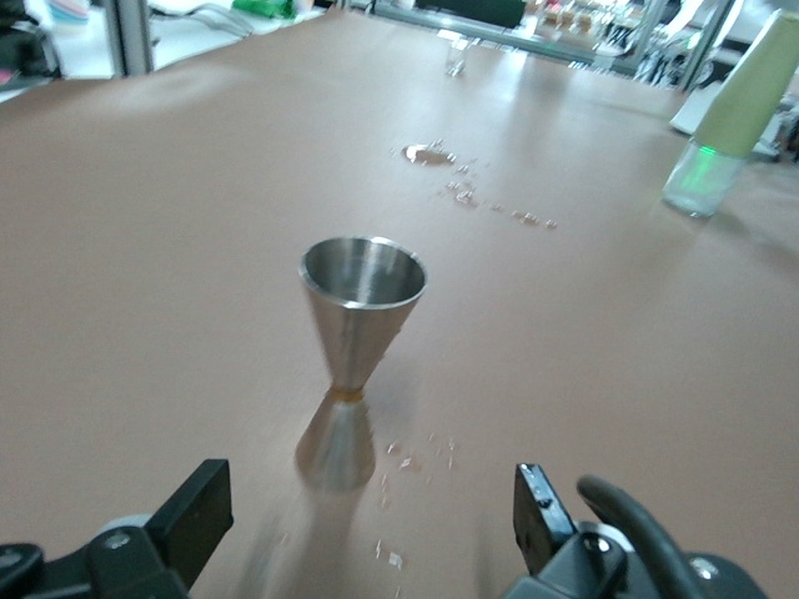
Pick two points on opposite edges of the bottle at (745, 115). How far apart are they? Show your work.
Actual span: about 6.5 cm
Opposite edges: (716, 99), (764, 126)
Span in the image = sqrt((764 - 716)^2 + (126 - 99)^2) = 55 px
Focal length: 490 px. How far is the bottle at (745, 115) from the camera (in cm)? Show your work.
Distance = focal length * actual span / span in the image = 490 * 6.5 / 55 = 57.9 cm
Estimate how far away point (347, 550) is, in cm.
21.3
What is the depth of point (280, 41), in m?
1.037
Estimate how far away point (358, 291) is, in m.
0.202
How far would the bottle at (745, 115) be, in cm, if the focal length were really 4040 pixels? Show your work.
Distance = focal length * actual span / span in the image = 4040 * 6.5 / 55 = 477.5 cm
